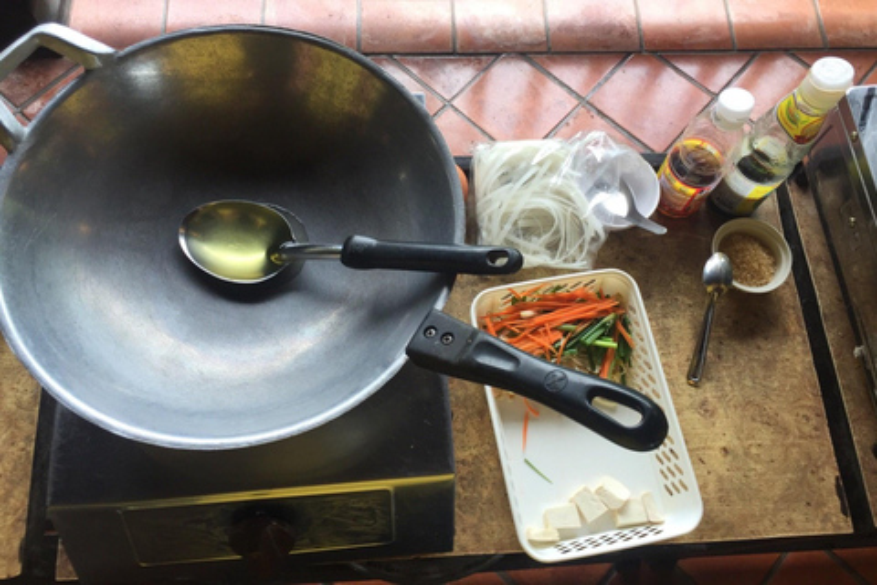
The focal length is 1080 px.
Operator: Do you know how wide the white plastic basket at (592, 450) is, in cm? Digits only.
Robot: 17.2
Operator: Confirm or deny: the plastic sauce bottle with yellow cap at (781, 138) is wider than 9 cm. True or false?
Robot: false
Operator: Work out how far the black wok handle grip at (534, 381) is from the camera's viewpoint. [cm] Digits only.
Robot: 79.3
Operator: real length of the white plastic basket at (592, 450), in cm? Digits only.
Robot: 26.6
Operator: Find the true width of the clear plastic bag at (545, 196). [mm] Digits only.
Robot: 147
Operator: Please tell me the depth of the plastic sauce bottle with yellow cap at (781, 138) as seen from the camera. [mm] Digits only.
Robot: 1047
